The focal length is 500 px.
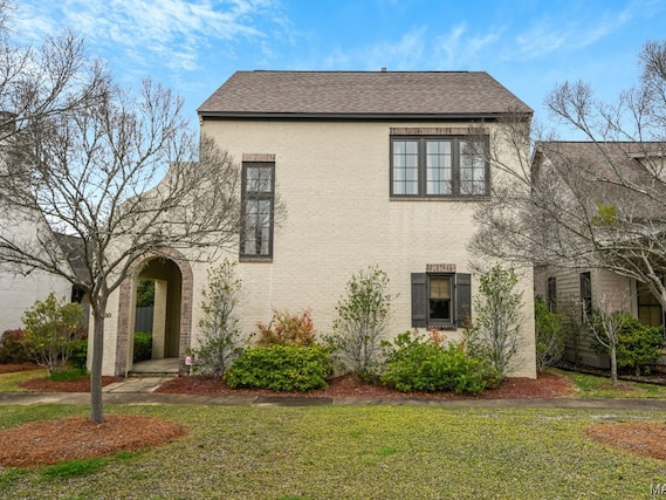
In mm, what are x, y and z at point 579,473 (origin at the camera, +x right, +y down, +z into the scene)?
(2586, 2340, 5138)

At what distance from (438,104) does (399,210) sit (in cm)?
306

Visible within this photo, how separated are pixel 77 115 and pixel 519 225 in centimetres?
676

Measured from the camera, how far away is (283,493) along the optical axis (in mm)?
4701

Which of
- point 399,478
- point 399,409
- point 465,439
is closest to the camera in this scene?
point 399,478

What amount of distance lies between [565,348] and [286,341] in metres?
9.31

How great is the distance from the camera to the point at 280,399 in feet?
32.4

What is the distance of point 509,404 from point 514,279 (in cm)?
332

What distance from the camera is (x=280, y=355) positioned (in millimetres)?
10917

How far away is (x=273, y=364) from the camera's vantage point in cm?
1088

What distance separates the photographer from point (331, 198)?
12640 mm

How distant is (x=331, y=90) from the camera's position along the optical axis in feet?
46.2

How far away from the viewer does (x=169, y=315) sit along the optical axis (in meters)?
16.4

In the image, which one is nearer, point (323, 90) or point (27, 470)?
point (27, 470)

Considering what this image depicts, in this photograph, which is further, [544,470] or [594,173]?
[594,173]

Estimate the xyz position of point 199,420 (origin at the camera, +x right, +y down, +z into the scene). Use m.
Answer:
(-2.07, 2.66, 7.83)

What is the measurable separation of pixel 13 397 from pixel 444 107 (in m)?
11.7

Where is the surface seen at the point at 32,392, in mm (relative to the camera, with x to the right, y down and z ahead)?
(-6308, 2998, 10677)

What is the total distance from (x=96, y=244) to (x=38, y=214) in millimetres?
1176

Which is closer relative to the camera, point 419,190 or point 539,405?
point 539,405

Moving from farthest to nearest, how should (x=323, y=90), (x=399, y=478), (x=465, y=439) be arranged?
(x=323, y=90) → (x=465, y=439) → (x=399, y=478)

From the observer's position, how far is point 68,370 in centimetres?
1230

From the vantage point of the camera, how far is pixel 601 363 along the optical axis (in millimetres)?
13819
